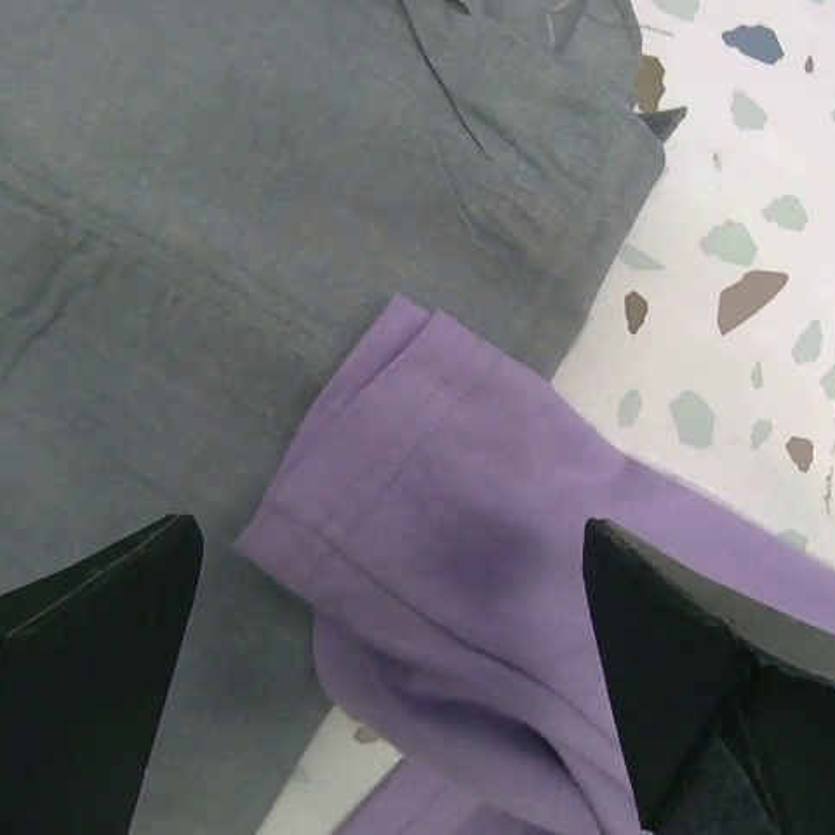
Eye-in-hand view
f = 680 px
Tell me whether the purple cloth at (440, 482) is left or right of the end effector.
Right

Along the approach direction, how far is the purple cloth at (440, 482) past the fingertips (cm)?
Approximately 2.2 cm

